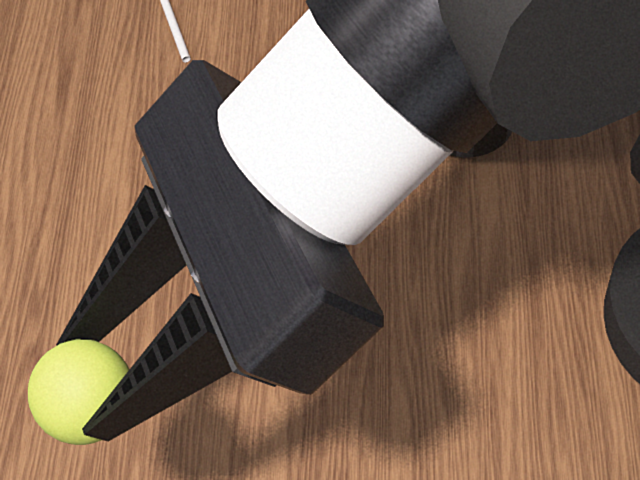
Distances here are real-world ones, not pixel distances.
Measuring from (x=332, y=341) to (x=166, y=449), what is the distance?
1.112 feet

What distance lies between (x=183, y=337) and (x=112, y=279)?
0.156 ft

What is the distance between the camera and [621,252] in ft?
2.370

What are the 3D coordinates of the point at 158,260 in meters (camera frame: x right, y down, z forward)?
(-0.061, 0.008, 0.459)

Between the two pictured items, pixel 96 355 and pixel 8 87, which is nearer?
pixel 96 355

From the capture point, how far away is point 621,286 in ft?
2.319

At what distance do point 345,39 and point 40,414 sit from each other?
0.601 feet

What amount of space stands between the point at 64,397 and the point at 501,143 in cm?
43.1

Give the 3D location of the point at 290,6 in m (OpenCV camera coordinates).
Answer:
(-0.021, -0.170, 0.887)

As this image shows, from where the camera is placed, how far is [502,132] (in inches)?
31.05

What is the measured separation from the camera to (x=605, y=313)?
2.380 ft

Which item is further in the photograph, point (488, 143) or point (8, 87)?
point (8, 87)

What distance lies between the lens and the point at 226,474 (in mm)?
694

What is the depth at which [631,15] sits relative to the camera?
0.357m

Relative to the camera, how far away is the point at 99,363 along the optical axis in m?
0.450

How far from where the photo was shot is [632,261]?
2.348 ft

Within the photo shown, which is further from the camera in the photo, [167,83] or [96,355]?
[167,83]
